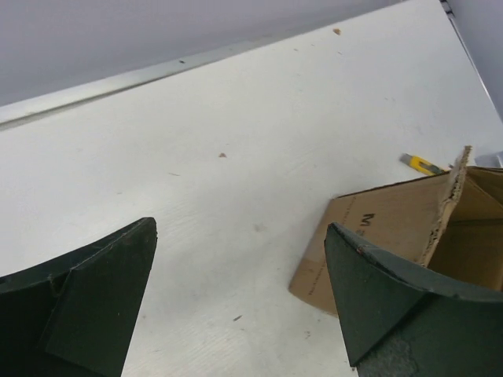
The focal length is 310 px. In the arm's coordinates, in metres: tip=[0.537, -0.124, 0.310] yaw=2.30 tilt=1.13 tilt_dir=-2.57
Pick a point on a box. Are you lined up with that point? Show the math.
Box: pixel (420, 219)
Going straight down, the gripper lands at: (183, 248)
Offset right in the picture ≈ 0.204 m
Offset up in the picture ≈ 0.023 m
Picture right, in the arm's axes = (cos(yaw), sin(yaw)) = (cos(2.30), sin(2.30)) = (-0.666, 0.746)
Picture up, in the arm's axes = (-sin(yaw), cos(yaw)) = (-0.746, -0.666)
Move = offset right × picture right + offset up × picture up = 0.204 × (-0.666, 0.746) + 0.023 × (-0.746, -0.666) = (-0.153, 0.137) m
New position = tip + move = (0.537, -0.124) + (-0.153, 0.137) = (0.384, 0.013) m
Length of the move = √((-0.153)² + 0.137²) = 0.205 m
Lined up (within 0.02 m)? 0.205 ≥ 0.02, so no
